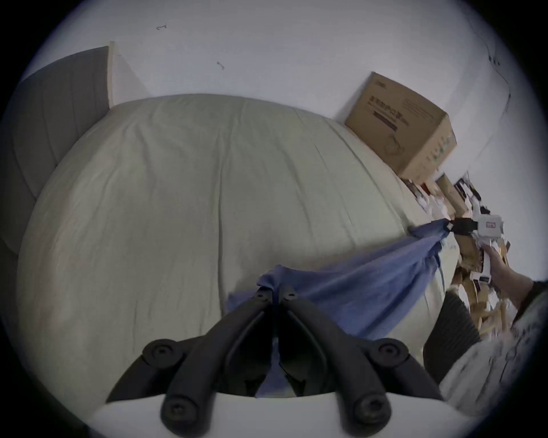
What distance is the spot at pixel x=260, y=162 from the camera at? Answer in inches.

Close to 13.5 inches.

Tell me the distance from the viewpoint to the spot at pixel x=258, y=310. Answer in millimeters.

I'd say 77 millimeters.

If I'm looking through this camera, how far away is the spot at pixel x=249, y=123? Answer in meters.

0.472 meters from the camera.

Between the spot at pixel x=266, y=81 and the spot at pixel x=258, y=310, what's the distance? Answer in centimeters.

About 98.9 centimeters apart.

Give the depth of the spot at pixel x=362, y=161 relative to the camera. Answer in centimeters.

Around 58.5 centimeters.

